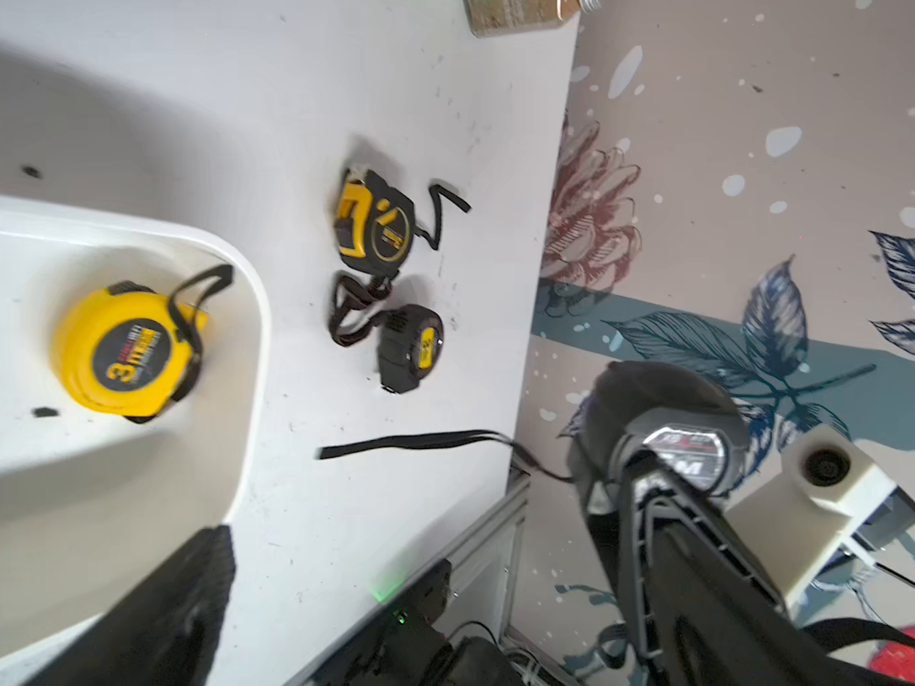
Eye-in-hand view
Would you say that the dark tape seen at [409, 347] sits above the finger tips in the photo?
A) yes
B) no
A
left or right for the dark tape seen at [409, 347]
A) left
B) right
A
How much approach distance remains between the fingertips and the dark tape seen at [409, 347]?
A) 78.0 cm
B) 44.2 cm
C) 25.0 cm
C
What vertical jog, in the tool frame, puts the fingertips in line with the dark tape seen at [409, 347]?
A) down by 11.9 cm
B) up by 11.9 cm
A
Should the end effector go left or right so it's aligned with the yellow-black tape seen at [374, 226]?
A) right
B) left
B
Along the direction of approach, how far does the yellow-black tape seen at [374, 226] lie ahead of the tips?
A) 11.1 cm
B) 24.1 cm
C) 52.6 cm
B
